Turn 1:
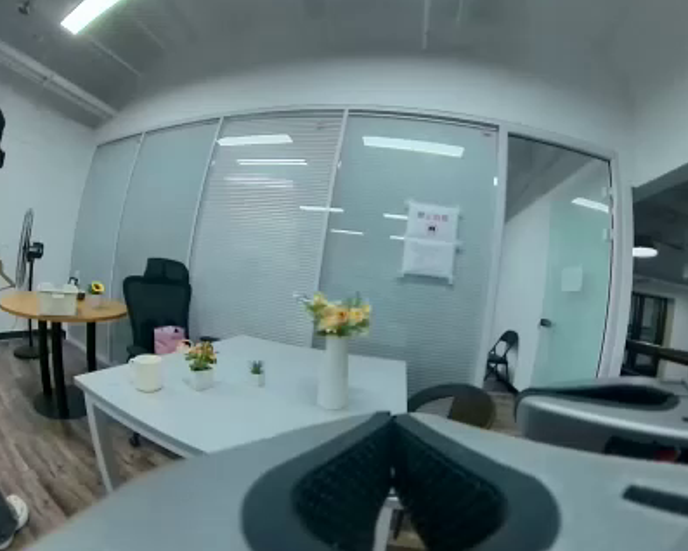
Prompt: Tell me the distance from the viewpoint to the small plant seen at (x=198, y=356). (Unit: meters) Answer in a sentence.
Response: It's about 0.77 m away.

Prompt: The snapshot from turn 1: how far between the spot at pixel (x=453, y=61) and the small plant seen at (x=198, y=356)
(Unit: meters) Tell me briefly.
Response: Around 2.42 m.

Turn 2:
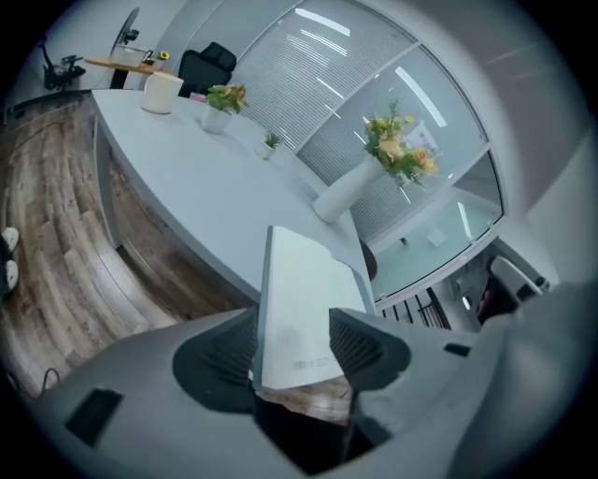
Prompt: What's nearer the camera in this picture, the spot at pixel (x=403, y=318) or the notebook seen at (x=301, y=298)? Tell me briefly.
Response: Looks like the notebook seen at (x=301, y=298).

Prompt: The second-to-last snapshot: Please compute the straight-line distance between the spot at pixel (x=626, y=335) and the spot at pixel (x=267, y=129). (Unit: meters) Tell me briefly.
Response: About 3.02 m.

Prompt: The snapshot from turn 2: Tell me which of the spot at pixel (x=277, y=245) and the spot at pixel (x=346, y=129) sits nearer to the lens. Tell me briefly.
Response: Going with the spot at pixel (x=277, y=245).

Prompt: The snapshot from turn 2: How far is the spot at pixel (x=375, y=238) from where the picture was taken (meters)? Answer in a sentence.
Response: The spot at pixel (x=375, y=238) sits about 1.28 m away.

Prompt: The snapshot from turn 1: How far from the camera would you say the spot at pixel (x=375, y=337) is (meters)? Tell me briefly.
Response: Around 1.58 m.

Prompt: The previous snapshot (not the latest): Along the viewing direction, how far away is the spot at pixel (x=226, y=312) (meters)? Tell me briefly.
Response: 1.84 m, roughly.

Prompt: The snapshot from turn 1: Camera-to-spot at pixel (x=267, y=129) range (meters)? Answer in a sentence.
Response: That's 1.89 m.

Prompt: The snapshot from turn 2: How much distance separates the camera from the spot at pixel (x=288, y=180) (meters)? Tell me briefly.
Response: Depth: 0.44 m.

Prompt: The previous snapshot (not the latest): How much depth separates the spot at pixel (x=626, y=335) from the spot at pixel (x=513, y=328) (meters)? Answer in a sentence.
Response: Depth difference is 1.05 m.

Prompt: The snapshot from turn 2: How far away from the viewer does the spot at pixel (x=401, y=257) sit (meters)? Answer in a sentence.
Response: It's about 1.86 m away.

